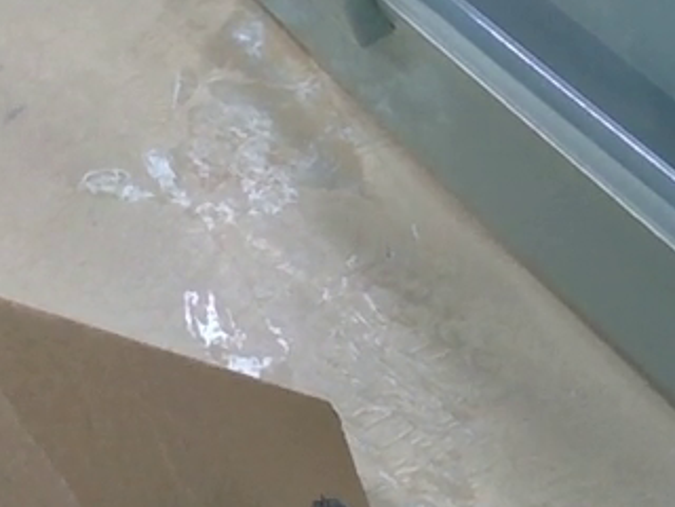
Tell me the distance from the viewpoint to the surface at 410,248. 34.3 cm.
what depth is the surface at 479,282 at 33.3 cm.
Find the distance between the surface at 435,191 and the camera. 35.3 cm.
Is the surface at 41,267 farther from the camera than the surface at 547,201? Yes.
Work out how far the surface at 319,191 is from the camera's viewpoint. 35.9 cm.
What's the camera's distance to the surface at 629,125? 21.8 cm.
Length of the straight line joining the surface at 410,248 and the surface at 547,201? 8.5 cm.
